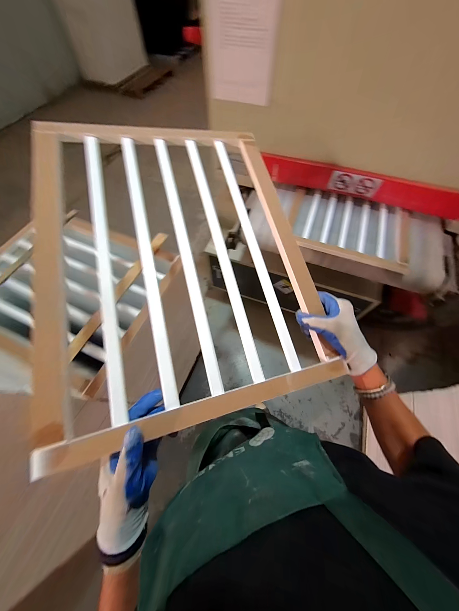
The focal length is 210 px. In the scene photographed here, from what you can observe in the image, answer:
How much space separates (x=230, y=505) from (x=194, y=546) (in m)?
0.048

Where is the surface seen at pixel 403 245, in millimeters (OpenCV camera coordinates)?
(675, -232, 815)

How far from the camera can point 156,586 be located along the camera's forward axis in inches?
8.02

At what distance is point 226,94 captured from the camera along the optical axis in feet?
2.642

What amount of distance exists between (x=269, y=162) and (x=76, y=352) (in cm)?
101.8

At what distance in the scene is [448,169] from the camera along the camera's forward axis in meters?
0.916

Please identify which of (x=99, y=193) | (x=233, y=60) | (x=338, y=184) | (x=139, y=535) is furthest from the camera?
(x=338, y=184)

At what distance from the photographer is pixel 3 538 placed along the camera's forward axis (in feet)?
1.370

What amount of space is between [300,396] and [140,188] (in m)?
1.485

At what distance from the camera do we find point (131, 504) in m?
0.268

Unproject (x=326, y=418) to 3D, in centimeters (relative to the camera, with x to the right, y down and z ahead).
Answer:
(63.9, 74.1, 138.0)

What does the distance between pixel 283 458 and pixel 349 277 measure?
1157mm

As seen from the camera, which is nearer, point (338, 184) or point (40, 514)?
point (40, 514)

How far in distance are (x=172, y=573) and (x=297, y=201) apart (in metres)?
1.086

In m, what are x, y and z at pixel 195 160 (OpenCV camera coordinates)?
(-0.077, -0.330, 0.478)

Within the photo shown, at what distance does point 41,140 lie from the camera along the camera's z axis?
15.66 inches

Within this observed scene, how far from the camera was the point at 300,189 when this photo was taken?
952mm

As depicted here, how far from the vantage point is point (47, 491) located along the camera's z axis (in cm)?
48.9

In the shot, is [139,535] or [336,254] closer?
[139,535]

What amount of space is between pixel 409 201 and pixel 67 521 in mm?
1838

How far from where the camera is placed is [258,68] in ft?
2.423

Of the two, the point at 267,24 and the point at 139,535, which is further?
the point at 267,24

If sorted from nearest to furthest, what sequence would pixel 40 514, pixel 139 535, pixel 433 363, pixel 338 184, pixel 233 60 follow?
pixel 139 535 < pixel 40 514 < pixel 233 60 < pixel 338 184 < pixel 433 363
